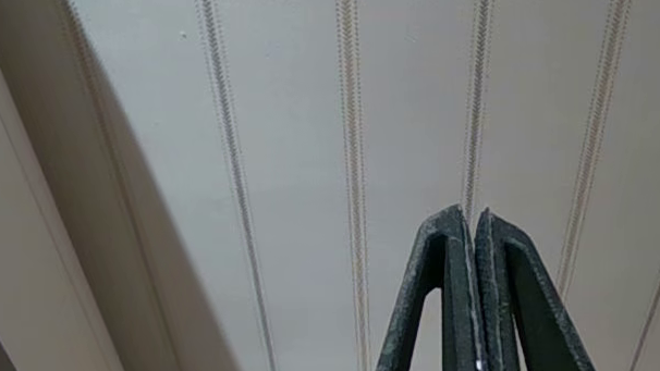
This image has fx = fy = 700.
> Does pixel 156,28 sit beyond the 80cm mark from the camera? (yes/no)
no
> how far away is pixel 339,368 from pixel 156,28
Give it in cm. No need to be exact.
47cm
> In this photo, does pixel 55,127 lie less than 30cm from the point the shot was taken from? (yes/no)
no
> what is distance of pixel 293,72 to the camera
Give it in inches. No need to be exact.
25in
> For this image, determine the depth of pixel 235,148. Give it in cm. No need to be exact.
69cm
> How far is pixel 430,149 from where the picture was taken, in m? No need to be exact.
0.66m
